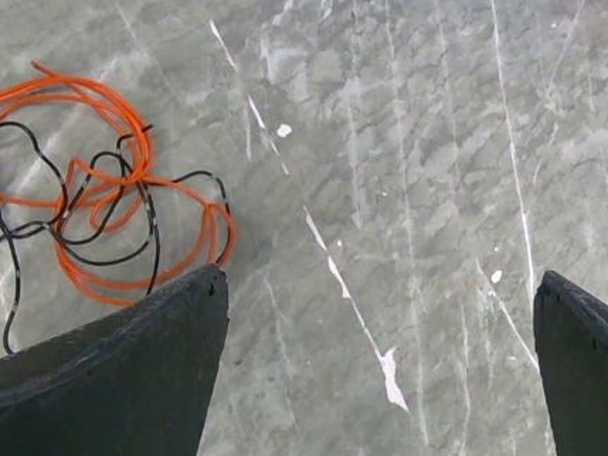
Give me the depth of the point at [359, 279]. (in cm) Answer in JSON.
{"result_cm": 30.6}

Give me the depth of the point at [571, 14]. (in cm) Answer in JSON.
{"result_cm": 37.9}

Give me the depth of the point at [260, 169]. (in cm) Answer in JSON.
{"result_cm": 29.5}

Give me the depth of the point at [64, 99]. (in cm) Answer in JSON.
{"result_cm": 27.1}

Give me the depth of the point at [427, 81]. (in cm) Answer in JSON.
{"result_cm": 33.4}

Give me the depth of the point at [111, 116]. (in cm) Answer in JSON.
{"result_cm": 27.7}

